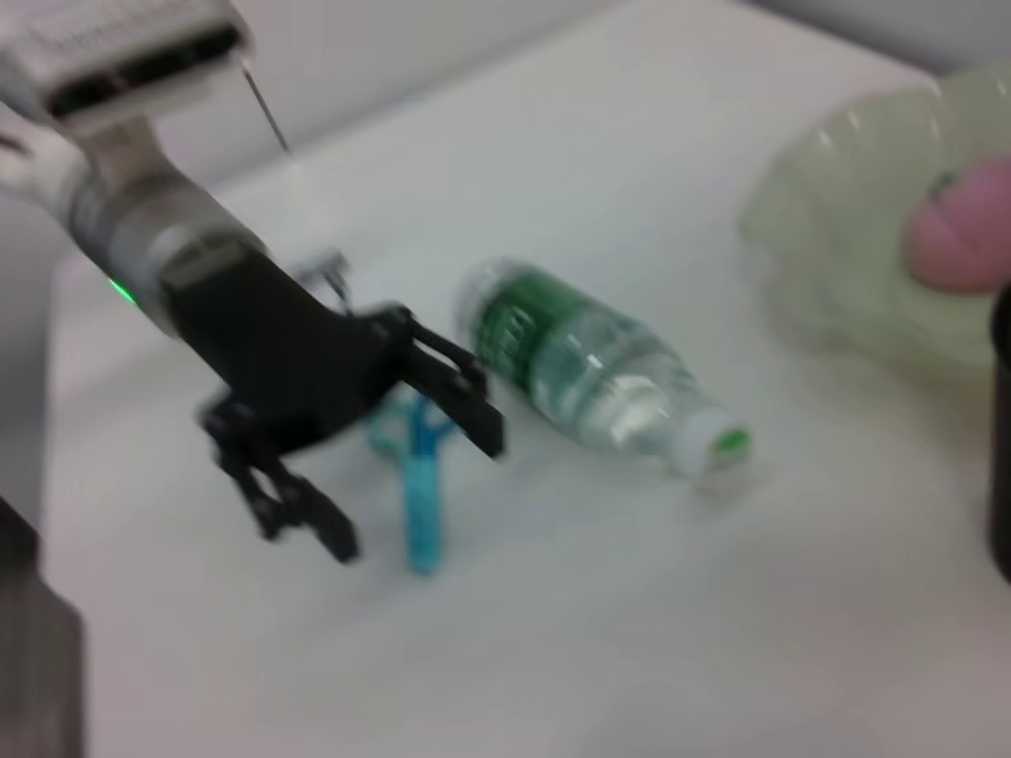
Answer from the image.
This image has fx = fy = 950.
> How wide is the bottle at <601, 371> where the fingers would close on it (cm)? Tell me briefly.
The real-world width of the bottle at <601, 371> is close to 6.1 cm.
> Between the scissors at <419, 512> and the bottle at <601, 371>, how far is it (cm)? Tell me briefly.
The distance from the bottle at <601, 371> to the scissors at <419, 512> is 11.0 cm.
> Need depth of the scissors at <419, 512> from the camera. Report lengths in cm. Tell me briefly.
Seen from the camera, the scissors at <419, 512> lies at a depth of 44.8 cm.
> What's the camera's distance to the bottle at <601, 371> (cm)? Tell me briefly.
The range from the camera to the bottle at <601, 371> is 41.8 cm.
